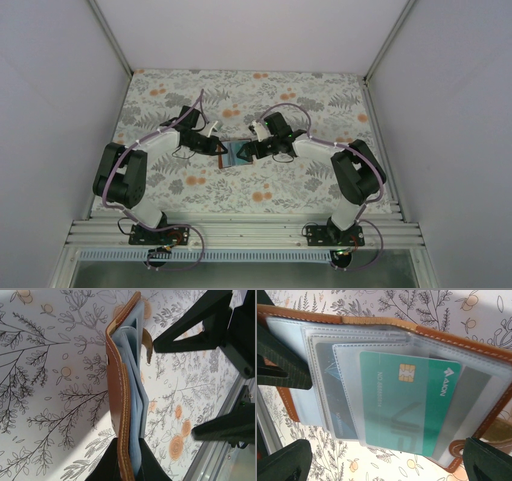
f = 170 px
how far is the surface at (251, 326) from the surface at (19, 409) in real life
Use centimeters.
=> 20.1 cm.
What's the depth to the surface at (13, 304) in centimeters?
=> 12.7 cm.
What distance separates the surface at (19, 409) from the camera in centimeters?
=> 12.9 cm.
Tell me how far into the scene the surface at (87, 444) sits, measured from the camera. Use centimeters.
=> 16.8 cm.
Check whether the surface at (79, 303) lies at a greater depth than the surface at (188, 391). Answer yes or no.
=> No.
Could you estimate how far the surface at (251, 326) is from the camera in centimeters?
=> 14.7 cm.
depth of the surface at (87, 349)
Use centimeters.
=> 16.9 cm.
